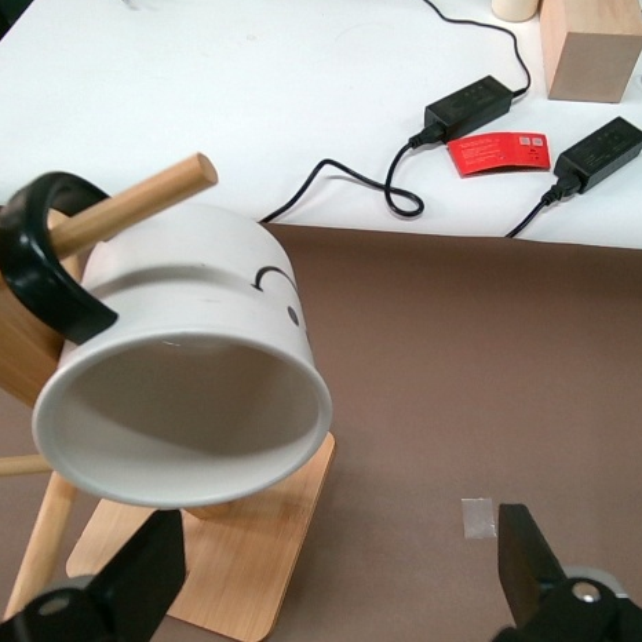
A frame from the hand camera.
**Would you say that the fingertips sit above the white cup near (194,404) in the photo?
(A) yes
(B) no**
B

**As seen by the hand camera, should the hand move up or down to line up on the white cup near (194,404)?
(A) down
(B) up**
B

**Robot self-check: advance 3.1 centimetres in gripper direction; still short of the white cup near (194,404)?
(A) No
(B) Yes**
B

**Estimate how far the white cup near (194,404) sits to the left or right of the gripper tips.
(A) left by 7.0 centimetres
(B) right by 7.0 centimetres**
A

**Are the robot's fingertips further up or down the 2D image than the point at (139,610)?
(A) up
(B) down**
A

